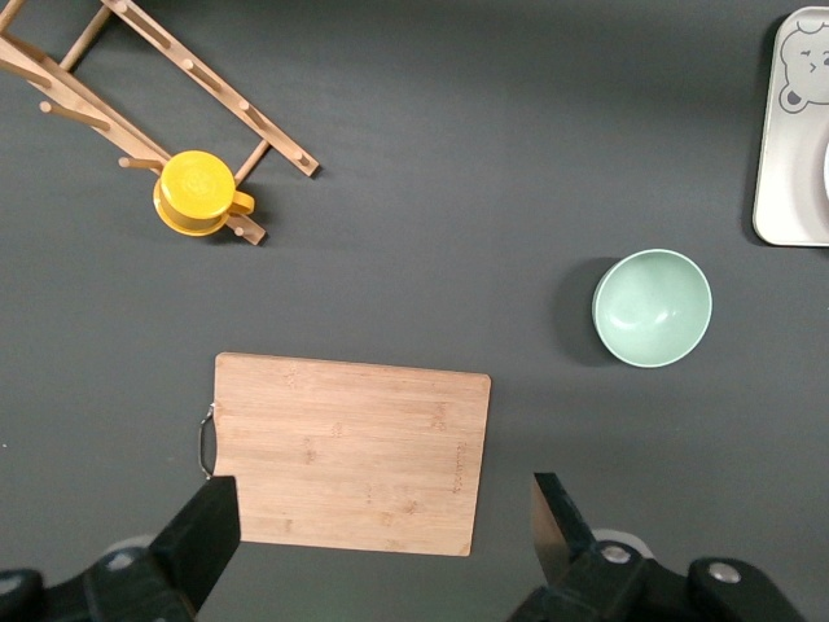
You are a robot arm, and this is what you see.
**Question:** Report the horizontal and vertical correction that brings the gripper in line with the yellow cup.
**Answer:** 20.2 cm to the left / 15.0 cm up.

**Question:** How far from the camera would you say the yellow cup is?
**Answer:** 47.9 cm.

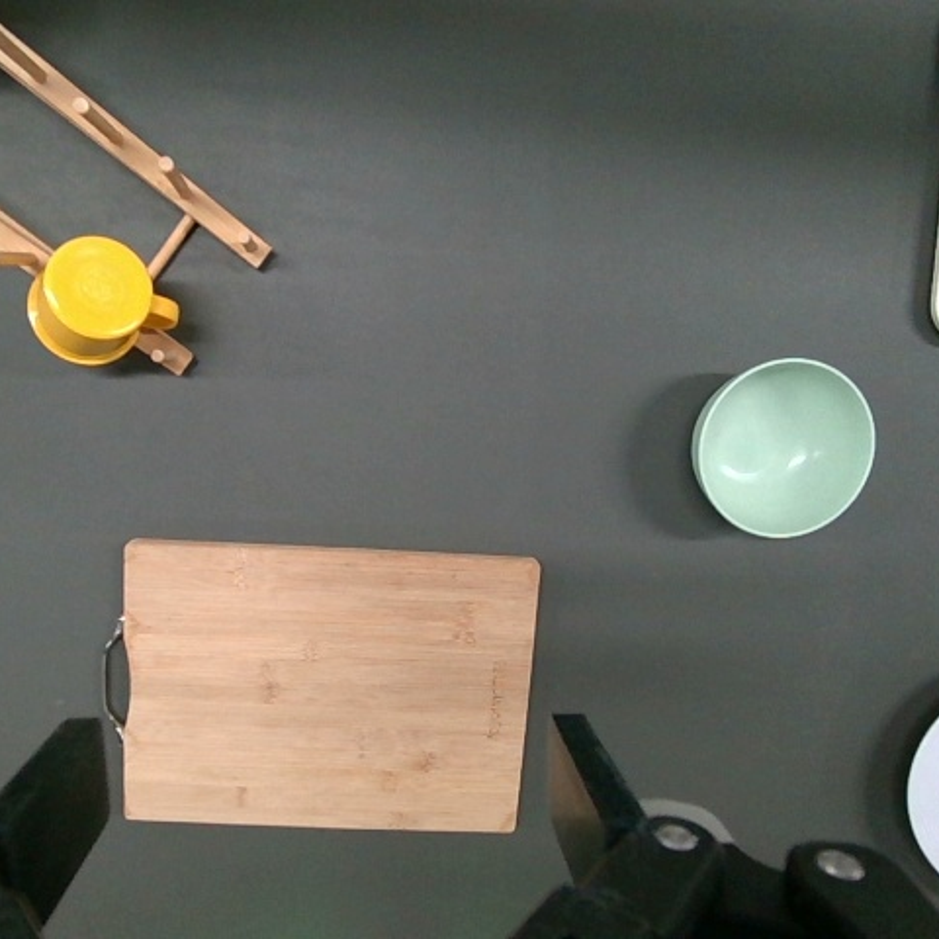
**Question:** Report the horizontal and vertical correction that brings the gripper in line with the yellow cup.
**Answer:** 17.1 cm to the left / 14.5 cm up.

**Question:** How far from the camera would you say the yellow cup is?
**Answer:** 47.6 cm.

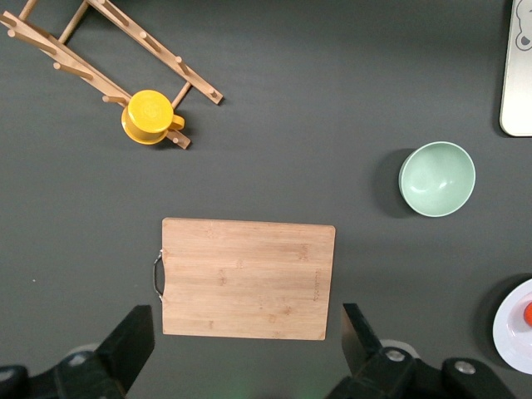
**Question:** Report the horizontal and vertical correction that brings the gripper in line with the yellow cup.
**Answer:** 17.3 cm to the left / 16.4 cm up.

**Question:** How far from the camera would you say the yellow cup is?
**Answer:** 48.7 cm.

